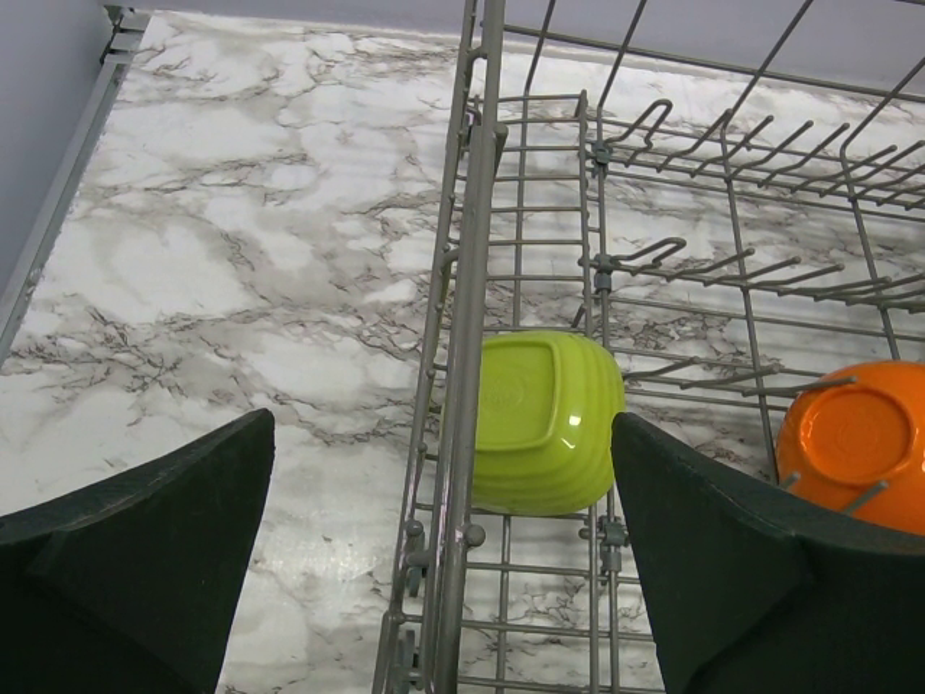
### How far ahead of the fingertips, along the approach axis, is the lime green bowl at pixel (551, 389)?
3.2 inches.

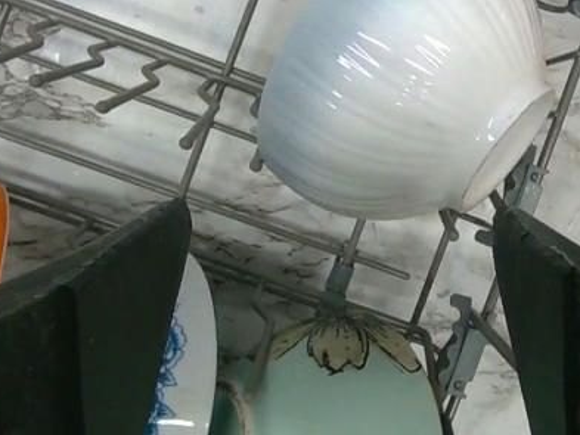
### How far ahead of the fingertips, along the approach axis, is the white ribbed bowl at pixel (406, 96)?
1.5 inches.

